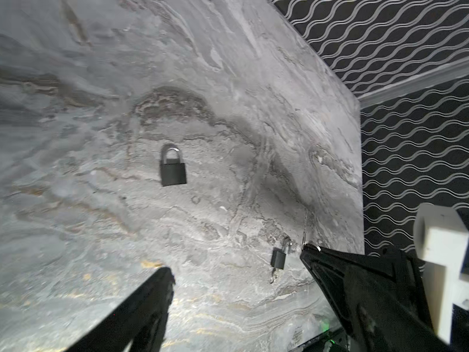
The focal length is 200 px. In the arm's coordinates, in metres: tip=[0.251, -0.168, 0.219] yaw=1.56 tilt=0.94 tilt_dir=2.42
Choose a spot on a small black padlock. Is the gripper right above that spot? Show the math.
Small black padlock: at (172, 170)
Where the gripper would land: (144, 234)
Error right in the picture ≈ 0.023 m
Error up in the picture ≈ 0.077 m
Picture right, in the arm's axes = (cos(yaw), sin(yaw)) = (cos(1.56), sin(1.56)) = (0.011, 1.000)
Picture up, in the arm's axes = (-sin(yaw), cos(yaw)) = (-1.000, 0.011)
Move = error right × picture right + error up × picture up = 0.023 × (0.011, 1.000) + 0.077 × (-1.000, 0.011) = (-0.077, 0.024) m
Goal = tip + move = (0.251, -0.168) + (-0.077, 0.024) = (0.174, -0.144) m
Length of the move = √((-0.077)² + 0.024²) = 0.081 m
Lined up (within 0.02 m)? 0.081 ≥ 0.02, so no
